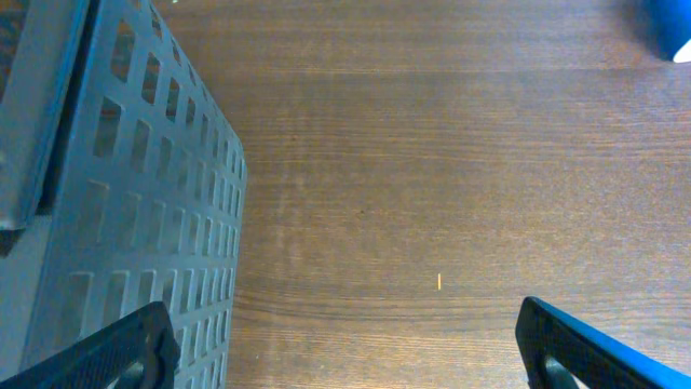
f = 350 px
Measured along the approach axis, the fingertips are short of the grey plastic lattice basket located at (143, 249) by 2.9 inches.
The lateral correction needed for the grey plastic lattice basket located at (143, 249) is to the left.
